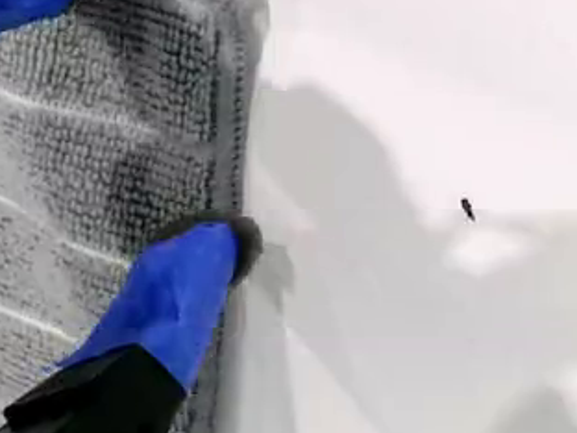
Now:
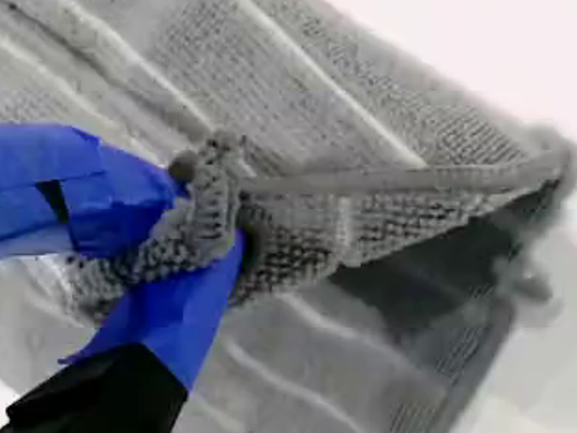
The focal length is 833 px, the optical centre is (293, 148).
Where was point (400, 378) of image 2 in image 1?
out of view
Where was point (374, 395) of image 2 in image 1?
out of view
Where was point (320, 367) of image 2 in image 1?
out of view
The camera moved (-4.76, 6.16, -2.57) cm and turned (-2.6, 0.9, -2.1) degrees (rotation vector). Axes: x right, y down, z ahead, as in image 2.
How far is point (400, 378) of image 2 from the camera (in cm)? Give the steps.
Same point in image 1: out of view, so can't triangulate
Depth by eye ≈ 21.1 cm
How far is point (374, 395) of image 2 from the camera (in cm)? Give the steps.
Same point in image 1: out of view, so can't triangulate
Depth by eye ≈ 21.3 cm
